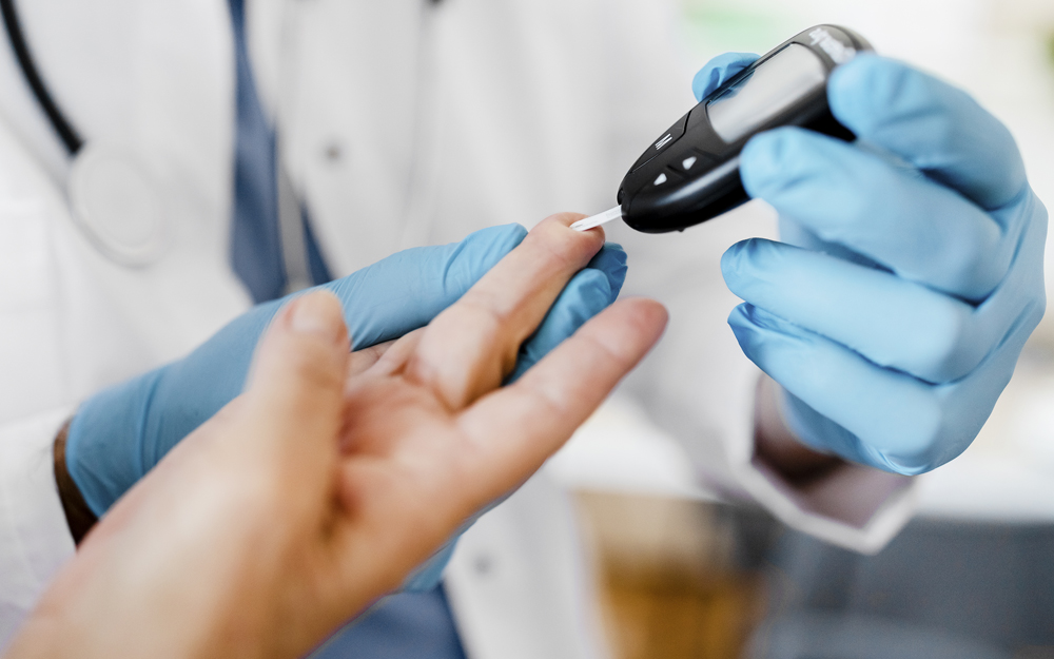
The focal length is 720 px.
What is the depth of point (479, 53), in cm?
36.0
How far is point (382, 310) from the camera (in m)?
0.22
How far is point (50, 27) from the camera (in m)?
0.27
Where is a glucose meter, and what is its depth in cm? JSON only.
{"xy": [725, 131], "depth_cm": 19.5}
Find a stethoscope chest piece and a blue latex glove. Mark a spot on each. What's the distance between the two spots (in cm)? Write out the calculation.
Stethoscope chest piece: pixel (118, 205), depth: about 27.4 cm
Blue latex glove: pixel (370, 317), depth: about 22.5 cm
Difference across the image: about 11.4 cm
Depth difference = 27.4 - 22.5 = 4.9 cm
Distance = sqrt(difference across the image^2 + depth difference^2) = sqrt(11.4^2 + 4.9^2) = 12.4 cm
